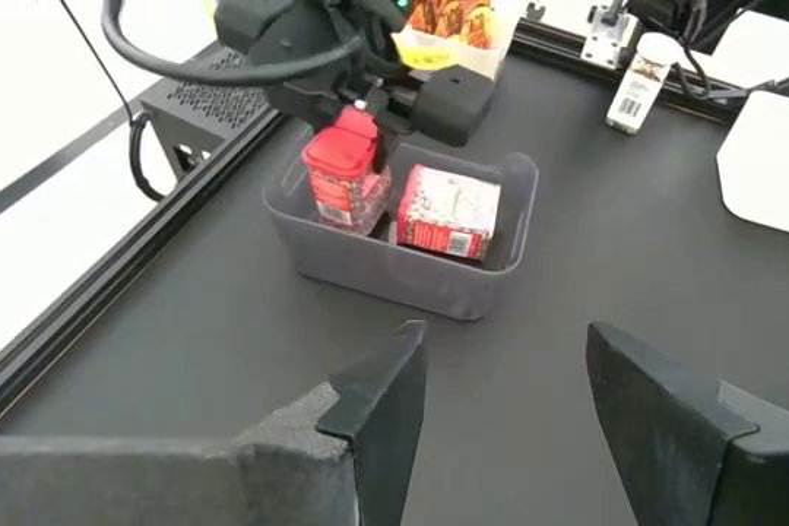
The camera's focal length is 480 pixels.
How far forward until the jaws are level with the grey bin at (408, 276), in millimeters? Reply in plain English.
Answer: The approach depth from the fingertips to the grey bin at (408, 276) is about 248 millimeters.
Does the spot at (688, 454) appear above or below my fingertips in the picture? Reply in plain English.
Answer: In the picture, the spot at (688, 454) is below the fingertips.
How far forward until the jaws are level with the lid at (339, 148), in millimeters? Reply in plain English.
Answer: The approach depth from the fingertips to the lid at (339, 148) is about 269 millimeters.
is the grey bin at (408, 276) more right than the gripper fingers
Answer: no
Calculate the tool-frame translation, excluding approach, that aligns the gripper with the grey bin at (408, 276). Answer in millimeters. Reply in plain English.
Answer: To line the gripper up with the grey bin at (408, 276) in its own frame, it should move 53 millimeters left and 77 millimeters down.
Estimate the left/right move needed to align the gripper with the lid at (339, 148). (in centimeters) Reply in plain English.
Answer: The off-center distance of the lid at (339, 148) from the gripper centerline is 10.4 centimeters left.
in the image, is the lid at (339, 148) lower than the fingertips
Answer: No.
